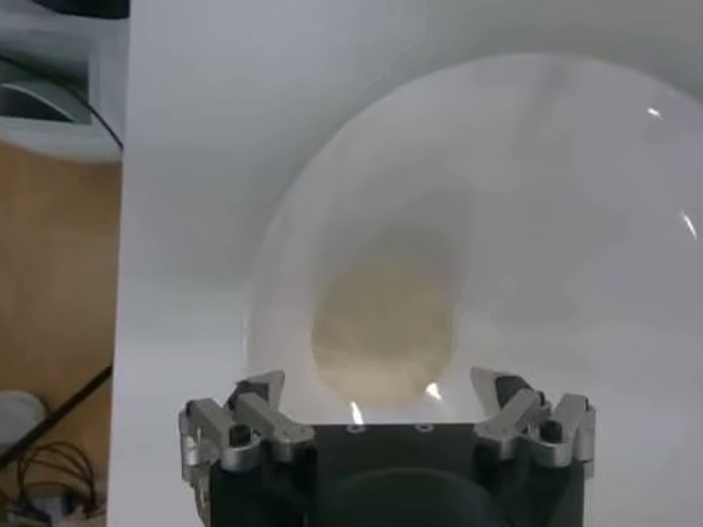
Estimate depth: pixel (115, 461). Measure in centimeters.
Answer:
29.2 centimeters
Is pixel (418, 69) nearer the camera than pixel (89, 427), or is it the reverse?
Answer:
pixel (418, 69)
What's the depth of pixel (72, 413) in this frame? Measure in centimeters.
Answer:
106.3 centimeters
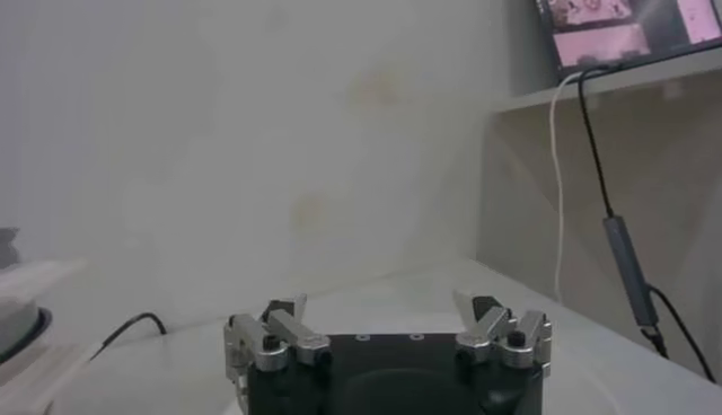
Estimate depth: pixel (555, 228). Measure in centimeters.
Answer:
66.1 centimeters
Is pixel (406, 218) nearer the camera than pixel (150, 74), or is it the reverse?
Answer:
pixel (150, 74)
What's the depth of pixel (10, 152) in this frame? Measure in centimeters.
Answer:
48.8 centimeters
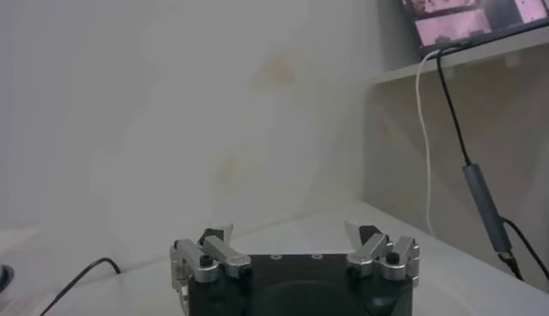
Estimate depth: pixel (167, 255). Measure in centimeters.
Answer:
55.3 centimeters
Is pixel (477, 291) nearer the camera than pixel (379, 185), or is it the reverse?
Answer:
pixel (477, 291)
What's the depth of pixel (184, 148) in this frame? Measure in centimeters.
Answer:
52.7 centimeters
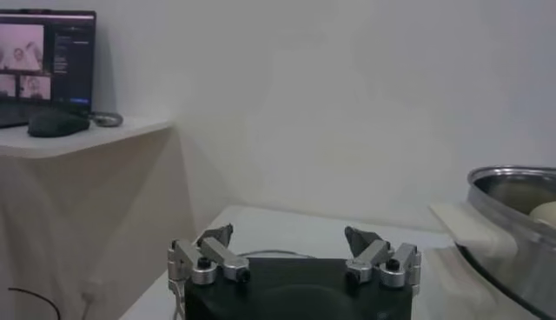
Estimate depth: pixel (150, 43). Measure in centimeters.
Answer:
70.2 centimeters
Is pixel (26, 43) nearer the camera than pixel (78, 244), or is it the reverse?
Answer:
pixel (26, 43)
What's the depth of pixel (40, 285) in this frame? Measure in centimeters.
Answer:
98.8 centimeters
